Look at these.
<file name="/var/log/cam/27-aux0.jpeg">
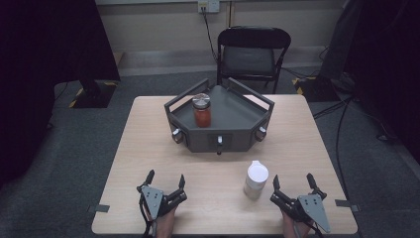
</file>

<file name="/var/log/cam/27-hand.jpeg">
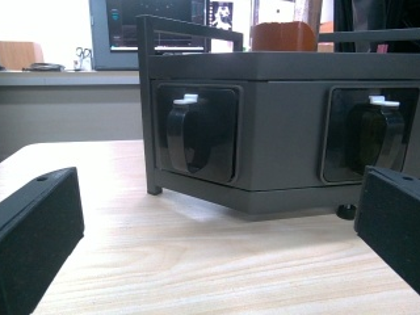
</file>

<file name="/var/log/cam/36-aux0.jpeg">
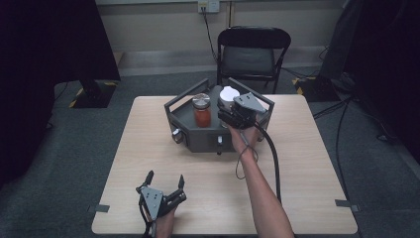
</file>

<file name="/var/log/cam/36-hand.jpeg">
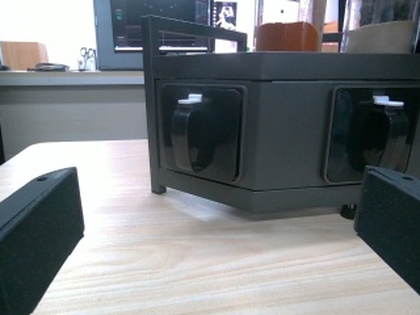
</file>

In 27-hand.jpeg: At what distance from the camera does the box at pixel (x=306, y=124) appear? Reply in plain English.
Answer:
In camera coordinates, the box at pixel (x=306, y=124) has a depth of 8.5 in.
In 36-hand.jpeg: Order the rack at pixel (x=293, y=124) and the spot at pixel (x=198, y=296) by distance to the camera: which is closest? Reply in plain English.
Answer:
Of the spot at pixel (x=198, y=296) and the rack at pixel (x=293, y=124), the one nearer the lens is the spot at pixel (x=198, y=296).
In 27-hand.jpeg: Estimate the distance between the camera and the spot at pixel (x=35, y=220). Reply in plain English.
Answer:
The camera sees the spot at pixel (x=35, y=220) at a depth of 2.6 in.
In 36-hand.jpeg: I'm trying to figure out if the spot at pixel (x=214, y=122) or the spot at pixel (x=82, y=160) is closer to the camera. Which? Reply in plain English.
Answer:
Depth-wise, of the spot at pixel (x=214, y=122) and the spot at pixel (x=82, y=160), the nearer is the spot at pixel (x=214, y=122).
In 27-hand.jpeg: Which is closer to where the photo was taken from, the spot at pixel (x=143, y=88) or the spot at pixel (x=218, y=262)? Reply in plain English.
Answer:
Of the two, the spot at pixel (x=143, y=88) and the spot at pixel (x=218, y=262), the one nearest the camera is the spot at pixel (x=218, y=262).
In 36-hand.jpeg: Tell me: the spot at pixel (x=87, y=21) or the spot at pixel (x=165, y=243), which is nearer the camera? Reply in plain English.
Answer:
Looking at the spot at pixel (x=87, y=21) and the spot at pixel (x=165, y=243), what sits nearer the lens is the spot at pixel (x=165, y=243).
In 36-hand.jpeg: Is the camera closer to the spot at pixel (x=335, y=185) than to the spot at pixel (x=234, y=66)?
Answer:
No
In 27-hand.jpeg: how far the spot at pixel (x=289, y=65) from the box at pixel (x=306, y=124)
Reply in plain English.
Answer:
The spot at pixel (x=289, y=65) and the box at pixel (x=306, y=124) are 1.8 in apart.
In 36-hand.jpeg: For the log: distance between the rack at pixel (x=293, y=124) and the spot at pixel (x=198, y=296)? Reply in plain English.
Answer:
In the real scene, the rack at pixel (x=293, y=124) and the spot at pixel (x=198, y=296) are separated by 5.3 in, point to point.
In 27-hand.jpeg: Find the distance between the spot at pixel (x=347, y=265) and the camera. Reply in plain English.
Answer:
The distance between the lens and the spot at pixel (x=347, y=265) is 7.4 in.
